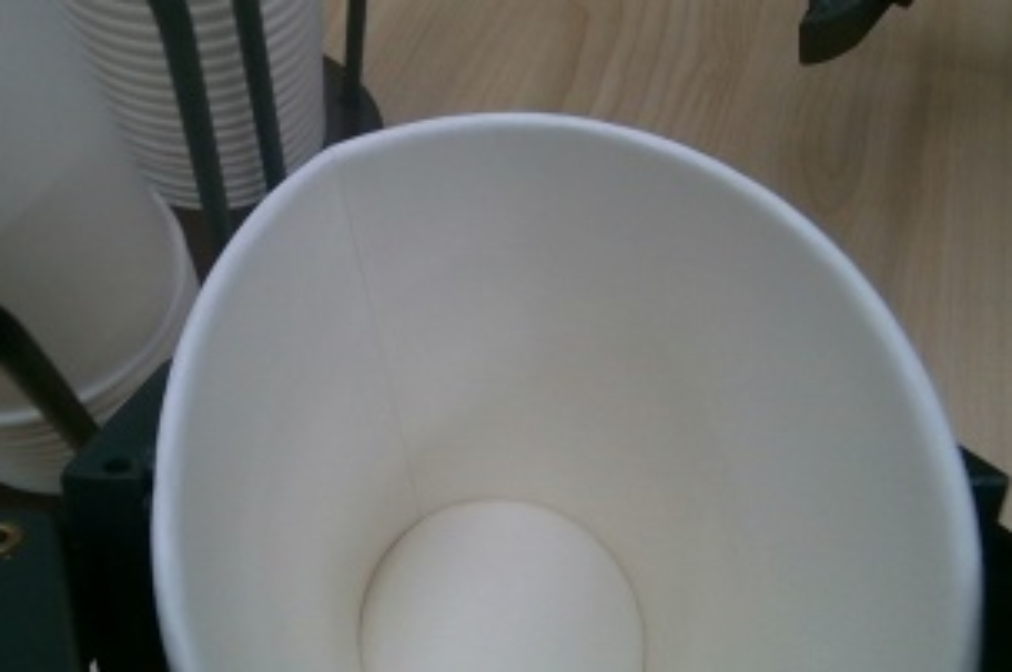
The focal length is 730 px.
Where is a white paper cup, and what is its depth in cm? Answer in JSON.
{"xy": [560, 464], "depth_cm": 12.1}
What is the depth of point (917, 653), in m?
0.06
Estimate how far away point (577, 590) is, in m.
0.13
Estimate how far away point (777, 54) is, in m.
0.32
